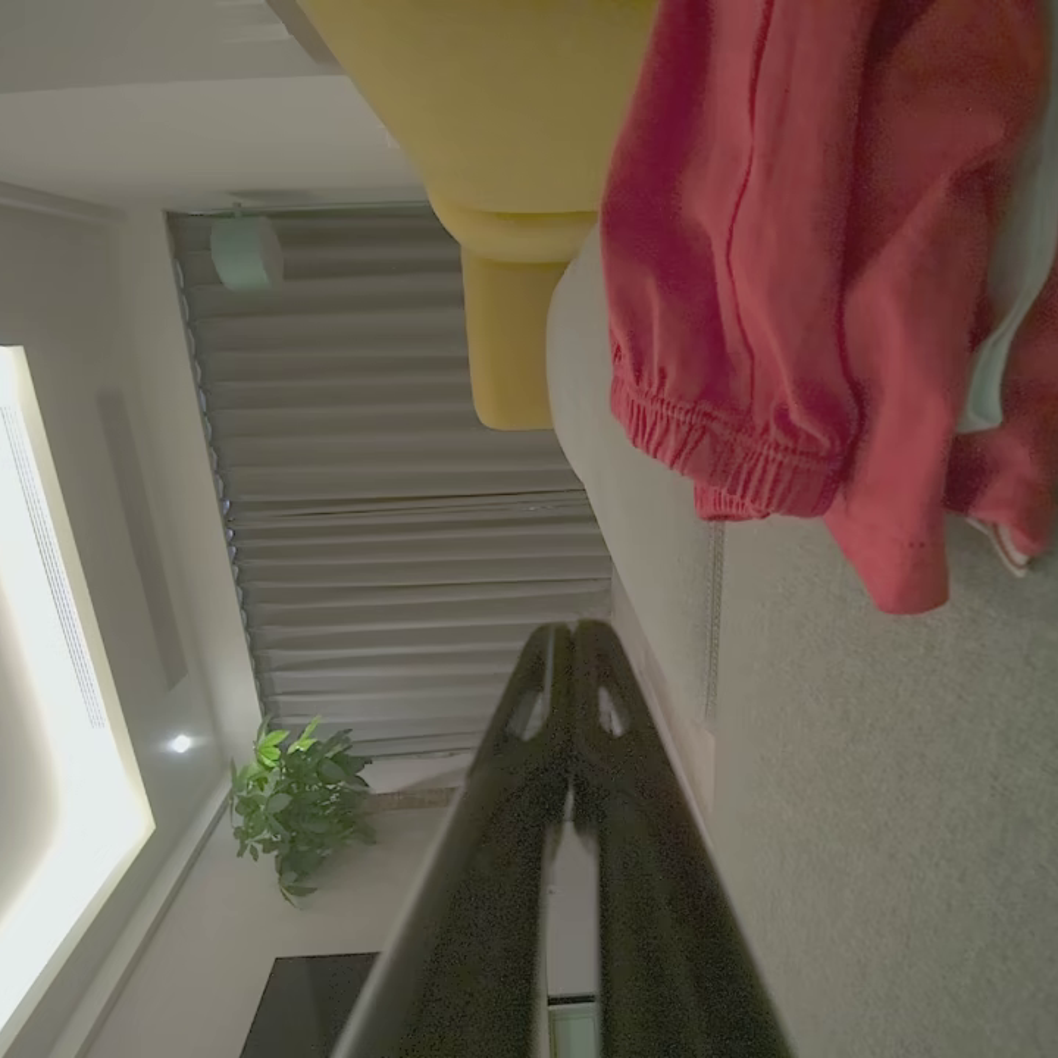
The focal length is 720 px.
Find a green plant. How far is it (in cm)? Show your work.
Location: (300, 801)
Edges: (296, 734), (307, 894)
Size in the image = √((307 − 296)² + (894 − 734)²) = 160 px
Actual size ≈ 75.9 cm
Depth = focal length × actual size ÷ size in the image = 720 × 75.9 ÷ 160 = 341.6 cm
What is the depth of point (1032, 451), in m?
0.134
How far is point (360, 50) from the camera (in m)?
0.566
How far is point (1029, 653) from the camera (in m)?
0.156
